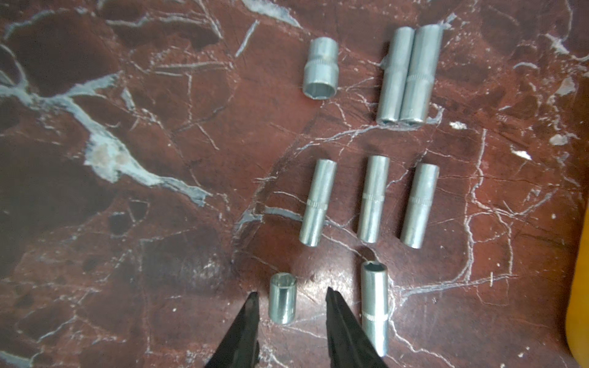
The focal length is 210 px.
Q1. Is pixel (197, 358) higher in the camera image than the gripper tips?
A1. No.

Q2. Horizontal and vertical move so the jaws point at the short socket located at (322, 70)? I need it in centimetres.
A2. Move 1.4 cm right and 8.8 cm up.

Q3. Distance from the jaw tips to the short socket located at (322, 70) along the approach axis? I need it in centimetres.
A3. 5.0 cm ahead.

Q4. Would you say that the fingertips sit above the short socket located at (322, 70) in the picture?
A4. No.

